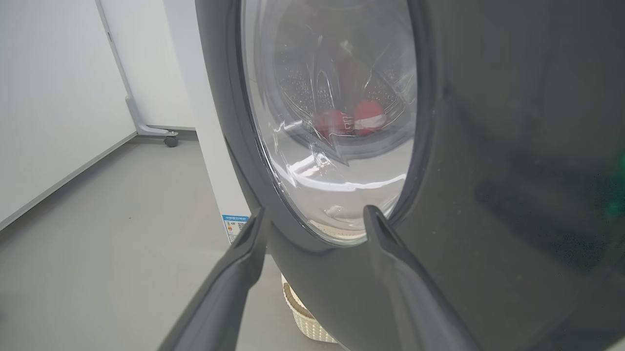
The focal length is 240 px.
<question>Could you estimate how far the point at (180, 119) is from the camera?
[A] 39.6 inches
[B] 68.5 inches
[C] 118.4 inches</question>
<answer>A</answer>
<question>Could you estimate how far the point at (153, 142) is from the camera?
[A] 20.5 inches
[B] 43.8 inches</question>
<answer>B</answer>
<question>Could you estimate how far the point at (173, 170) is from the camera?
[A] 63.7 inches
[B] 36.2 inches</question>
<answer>B</answer>
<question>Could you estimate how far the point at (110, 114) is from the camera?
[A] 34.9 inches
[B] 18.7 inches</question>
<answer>A</answer>
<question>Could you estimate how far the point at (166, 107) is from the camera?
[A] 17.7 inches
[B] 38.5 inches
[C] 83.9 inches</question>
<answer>B</answer>
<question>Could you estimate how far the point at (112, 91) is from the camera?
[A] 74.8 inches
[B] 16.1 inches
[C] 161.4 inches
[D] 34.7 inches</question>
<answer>D</answer>
